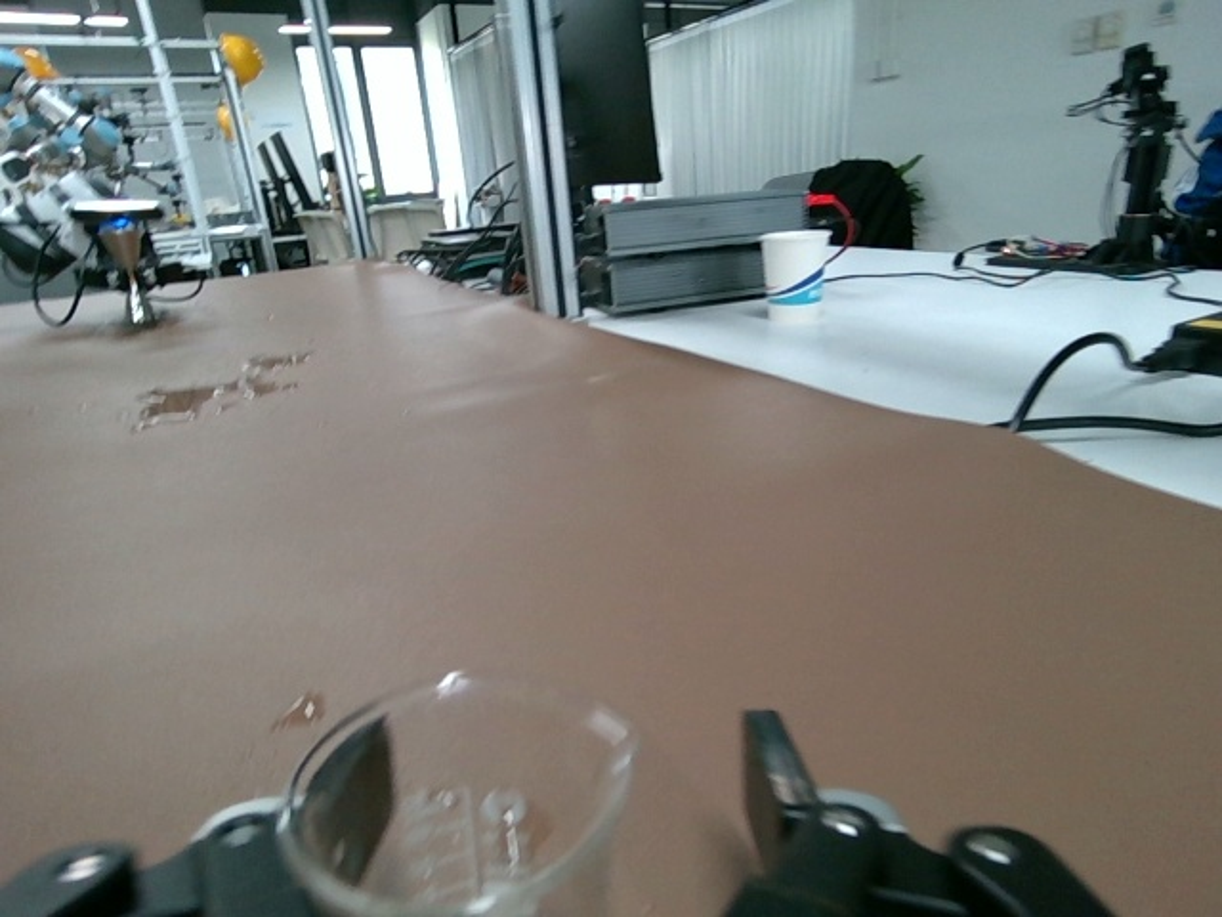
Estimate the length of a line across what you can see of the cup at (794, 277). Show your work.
True size ≈ 5.4 cm
Endpoints: (766, 277), (821, 277)
Apparent size = 821 - 766 = 55 px
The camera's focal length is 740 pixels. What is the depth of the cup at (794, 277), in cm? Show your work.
Distance = focal length * true size / apparent size = 740 * 5.4 / 55 = 72.7 cm
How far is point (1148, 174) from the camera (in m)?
0.839
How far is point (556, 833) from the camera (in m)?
0.175
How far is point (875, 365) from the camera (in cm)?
57.1
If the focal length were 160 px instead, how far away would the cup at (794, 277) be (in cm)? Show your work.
Distance = focal length * true size / apparent size = 160 * 5.4 / 55 = 15.7 cm
